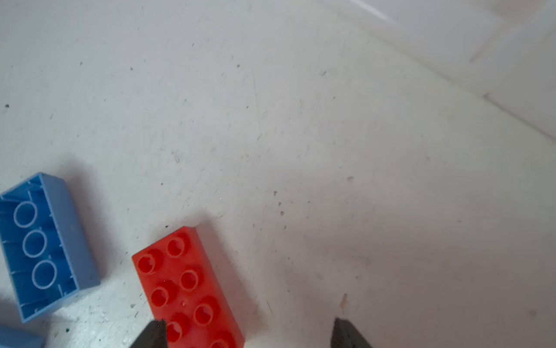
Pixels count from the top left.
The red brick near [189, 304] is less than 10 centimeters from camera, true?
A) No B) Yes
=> A) No
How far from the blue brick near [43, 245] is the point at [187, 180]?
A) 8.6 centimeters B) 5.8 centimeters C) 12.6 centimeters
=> A) 8.6 centimeters
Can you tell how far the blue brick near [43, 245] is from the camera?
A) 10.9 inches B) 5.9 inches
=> B) 5.9 inches
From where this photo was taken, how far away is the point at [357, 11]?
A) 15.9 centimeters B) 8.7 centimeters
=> A) 15.9 centimeters
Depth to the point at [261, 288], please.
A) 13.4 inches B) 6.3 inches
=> B) 6.3 inches
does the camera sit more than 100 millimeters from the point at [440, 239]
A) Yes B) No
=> A) Yes
